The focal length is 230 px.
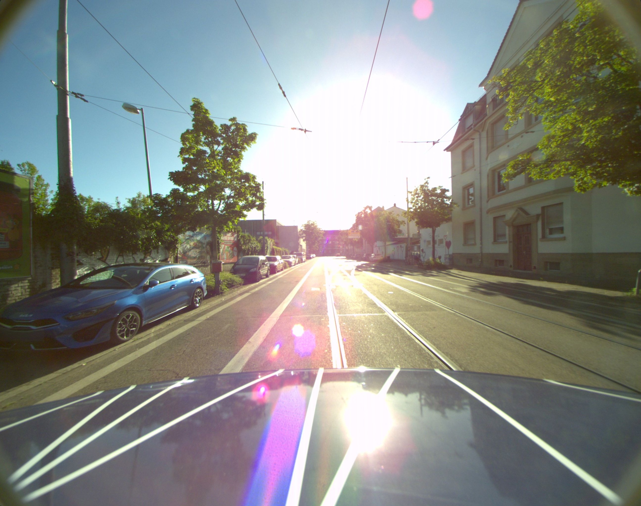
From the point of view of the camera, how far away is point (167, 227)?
9.22 m

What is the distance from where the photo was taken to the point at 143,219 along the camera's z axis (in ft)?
29.2

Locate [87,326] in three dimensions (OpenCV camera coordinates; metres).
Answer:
(-3.89, 1.18, 3.74)

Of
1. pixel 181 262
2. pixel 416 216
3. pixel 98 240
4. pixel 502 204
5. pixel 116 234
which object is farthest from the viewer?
pixel 416 216

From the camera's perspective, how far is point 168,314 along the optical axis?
5.66 m

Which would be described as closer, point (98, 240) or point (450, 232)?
point (98, 240)

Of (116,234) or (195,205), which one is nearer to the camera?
(116,234)

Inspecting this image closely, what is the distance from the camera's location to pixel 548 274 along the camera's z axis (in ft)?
39.5

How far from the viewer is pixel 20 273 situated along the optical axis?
18.9 feet

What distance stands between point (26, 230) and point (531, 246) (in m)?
21.3

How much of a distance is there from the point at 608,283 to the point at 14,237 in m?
20.4

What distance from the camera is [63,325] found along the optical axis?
3.60m

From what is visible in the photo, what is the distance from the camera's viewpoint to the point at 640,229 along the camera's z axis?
866 centimetres

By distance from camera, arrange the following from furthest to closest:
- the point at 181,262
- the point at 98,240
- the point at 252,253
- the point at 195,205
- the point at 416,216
the point at 252,253 → the point at 416,216 → the point at 181,262 → the point at 195,205 → the point at 98,240

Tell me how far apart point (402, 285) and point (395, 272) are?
23.4 ft

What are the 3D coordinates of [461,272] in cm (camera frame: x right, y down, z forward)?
(1065, 133, 1713)

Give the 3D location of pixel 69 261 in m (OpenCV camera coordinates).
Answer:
(-7.22, 0.17, 6.43)

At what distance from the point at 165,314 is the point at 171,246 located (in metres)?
7.11

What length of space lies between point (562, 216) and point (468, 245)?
812 cm

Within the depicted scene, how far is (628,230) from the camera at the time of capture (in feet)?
29.5

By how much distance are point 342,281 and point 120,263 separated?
1019 cm

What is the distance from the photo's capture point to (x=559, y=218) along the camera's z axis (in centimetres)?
1154

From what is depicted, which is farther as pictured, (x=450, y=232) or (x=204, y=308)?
(x=450, y=232)
